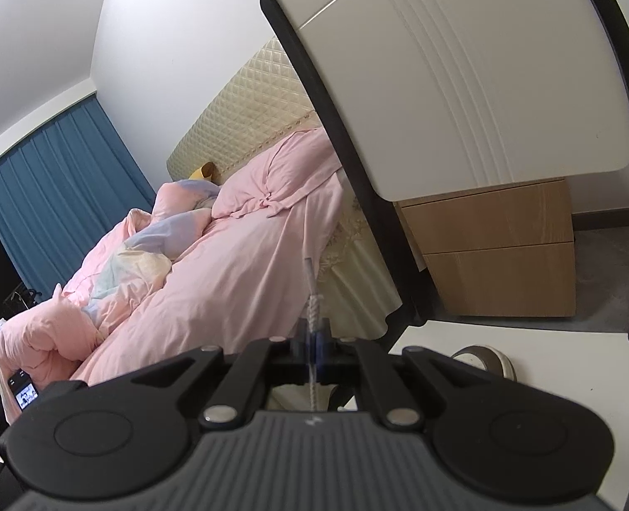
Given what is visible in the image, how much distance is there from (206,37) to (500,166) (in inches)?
62.78

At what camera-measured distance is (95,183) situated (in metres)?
2.548

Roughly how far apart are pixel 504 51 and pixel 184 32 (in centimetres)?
175.8

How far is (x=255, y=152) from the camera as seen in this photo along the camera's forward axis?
1.359m

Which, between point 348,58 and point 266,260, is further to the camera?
point 266,260

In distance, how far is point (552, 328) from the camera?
0.625 metres

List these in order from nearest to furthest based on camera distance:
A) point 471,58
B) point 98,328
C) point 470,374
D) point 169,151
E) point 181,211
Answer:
1. point 470,374
2. point 471,58
3. point 98,328
4. point 181,211
5. point 169,151

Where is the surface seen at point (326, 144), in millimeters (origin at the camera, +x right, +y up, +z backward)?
(34, 301, -803)

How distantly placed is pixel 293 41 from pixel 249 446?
0.375 metres

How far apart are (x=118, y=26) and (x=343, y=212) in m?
2.441

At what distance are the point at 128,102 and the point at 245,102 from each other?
5.715 ft

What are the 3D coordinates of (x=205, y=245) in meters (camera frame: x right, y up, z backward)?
(-0.311, 0.028, -0.848)

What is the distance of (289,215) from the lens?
701 mm

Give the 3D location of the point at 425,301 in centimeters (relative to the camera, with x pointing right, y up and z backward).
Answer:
(16.0, -6.7, -42.6)

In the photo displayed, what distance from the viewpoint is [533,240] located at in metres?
0.547

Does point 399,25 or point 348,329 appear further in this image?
point 348,329

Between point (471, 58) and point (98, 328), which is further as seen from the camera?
point (98, 328)

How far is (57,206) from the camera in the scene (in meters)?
2.294

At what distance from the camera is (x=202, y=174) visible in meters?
1.646

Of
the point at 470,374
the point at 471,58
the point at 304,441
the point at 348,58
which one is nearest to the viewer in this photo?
the point at 304,441

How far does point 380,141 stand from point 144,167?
10.039 feet

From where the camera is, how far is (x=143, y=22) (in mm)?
1378

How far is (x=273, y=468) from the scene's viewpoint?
4.4 cm
